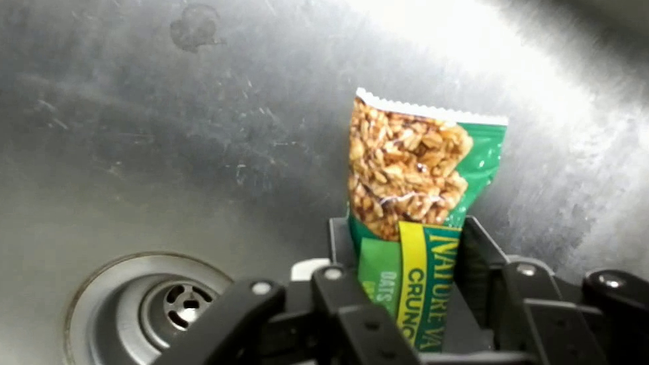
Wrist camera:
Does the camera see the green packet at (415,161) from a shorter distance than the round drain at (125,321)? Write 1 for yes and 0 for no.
1
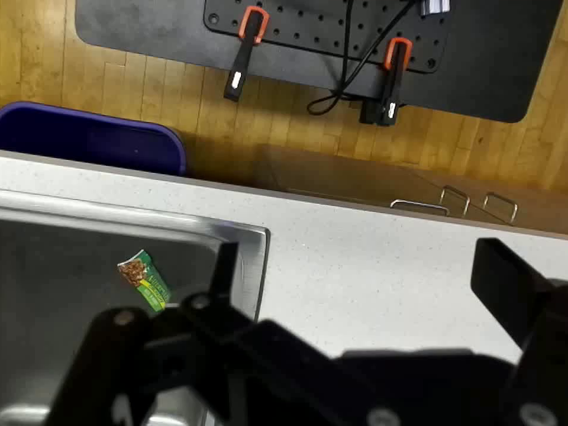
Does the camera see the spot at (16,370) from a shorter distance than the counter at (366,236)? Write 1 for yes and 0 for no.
0
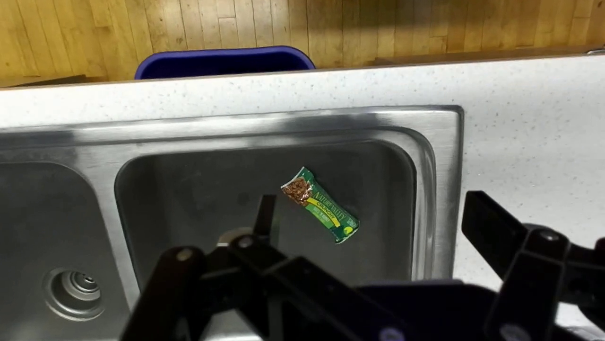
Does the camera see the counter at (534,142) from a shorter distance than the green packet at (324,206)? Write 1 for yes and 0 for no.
1
